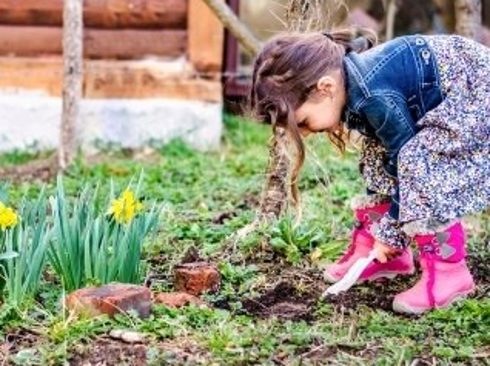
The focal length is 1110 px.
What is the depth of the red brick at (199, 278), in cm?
367.8
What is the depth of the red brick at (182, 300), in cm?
350.4
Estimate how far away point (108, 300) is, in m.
3.28
